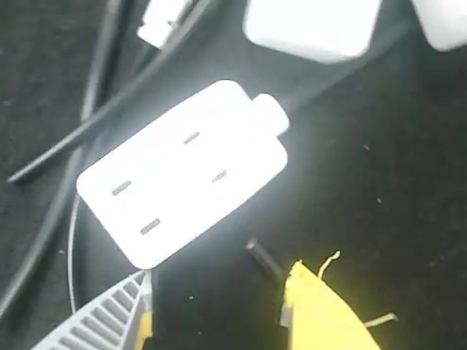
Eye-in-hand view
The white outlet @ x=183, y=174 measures three centimetres across.
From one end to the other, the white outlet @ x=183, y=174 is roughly six centimetres.
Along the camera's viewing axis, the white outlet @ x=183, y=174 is eleven centimetres out.
